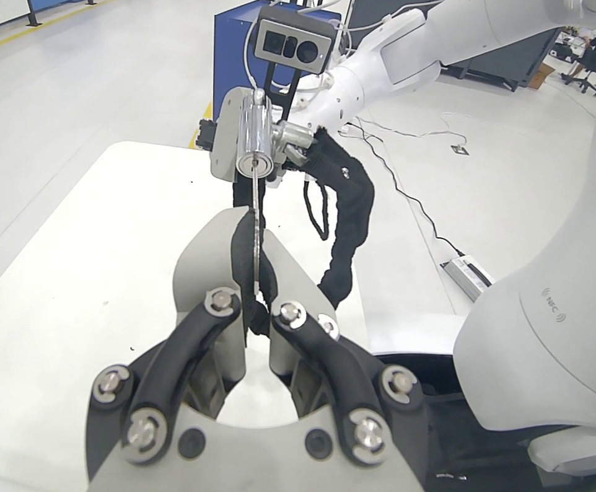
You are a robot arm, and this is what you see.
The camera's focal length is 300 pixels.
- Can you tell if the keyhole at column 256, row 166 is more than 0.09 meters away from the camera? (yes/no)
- yes
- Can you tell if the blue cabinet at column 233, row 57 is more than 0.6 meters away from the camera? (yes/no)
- yes
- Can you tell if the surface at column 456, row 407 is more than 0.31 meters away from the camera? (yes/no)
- yes
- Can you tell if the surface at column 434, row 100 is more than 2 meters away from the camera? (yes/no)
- yes
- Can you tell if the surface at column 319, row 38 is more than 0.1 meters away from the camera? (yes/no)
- yes
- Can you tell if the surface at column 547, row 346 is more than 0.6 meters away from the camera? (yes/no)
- no
